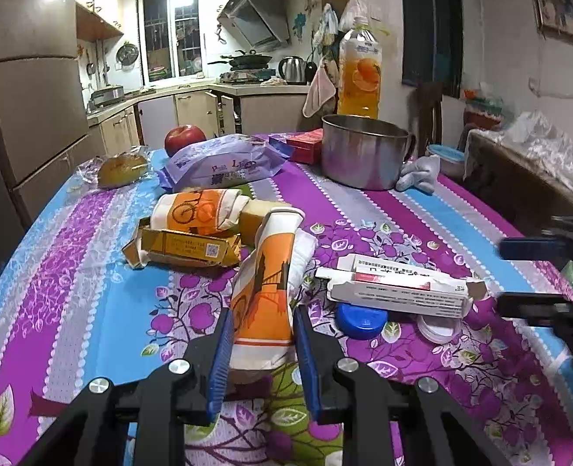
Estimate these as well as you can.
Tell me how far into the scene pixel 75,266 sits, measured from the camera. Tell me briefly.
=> Pixel 75,266 has a depth from the camera of 0.225 m.
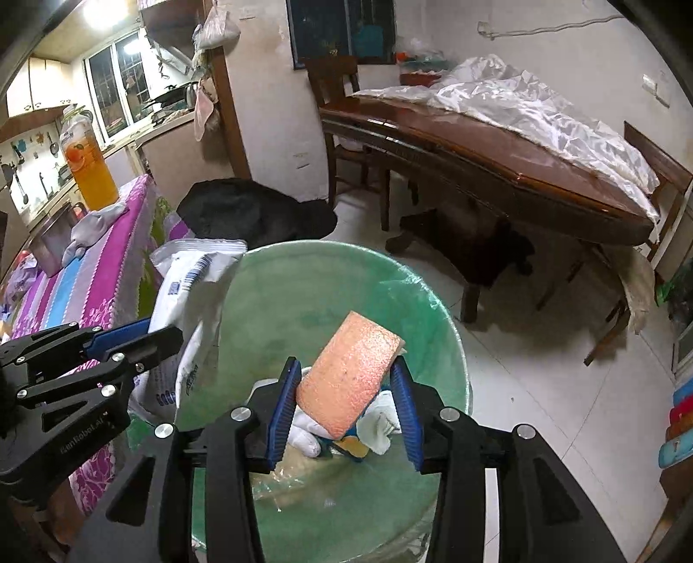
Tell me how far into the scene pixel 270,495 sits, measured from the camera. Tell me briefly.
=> Pixel 270,495 has a depth from the camera of 0.192 m.
